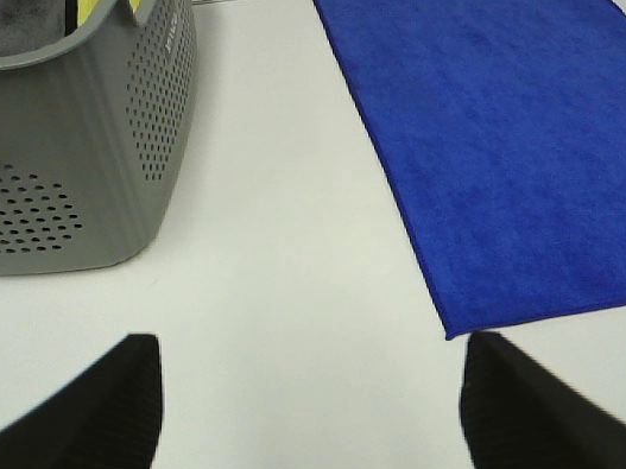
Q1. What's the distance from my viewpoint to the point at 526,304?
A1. 42.8 cm

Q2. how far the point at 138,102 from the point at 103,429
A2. 33.1 cm

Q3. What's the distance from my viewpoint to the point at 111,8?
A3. 31.8 cm

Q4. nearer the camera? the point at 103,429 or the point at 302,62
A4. the point at 103,429

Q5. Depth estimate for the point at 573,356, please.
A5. 40.3 cm

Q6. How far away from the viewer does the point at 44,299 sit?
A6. 42.8 cm

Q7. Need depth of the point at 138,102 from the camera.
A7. 38.8 cm

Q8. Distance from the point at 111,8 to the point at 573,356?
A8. 36.2 cm

